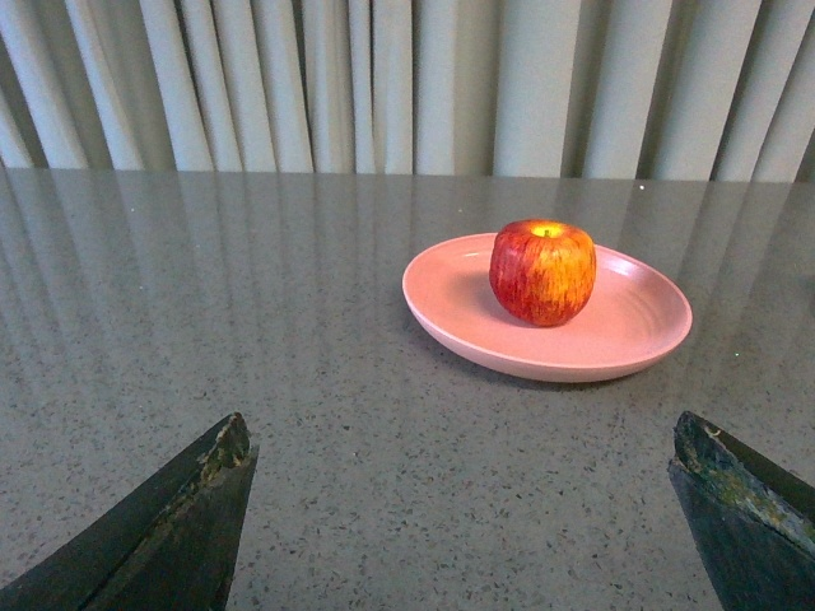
1. Scanning the photo from its right edge to its left, does the centre come before or after the apple seen at [544, 260]?
After.
2. From the middle of the image, which direction, left or right, should a sideways sweep go so that it reaches the border having never met the apple seen at [544, 260]?
Left.
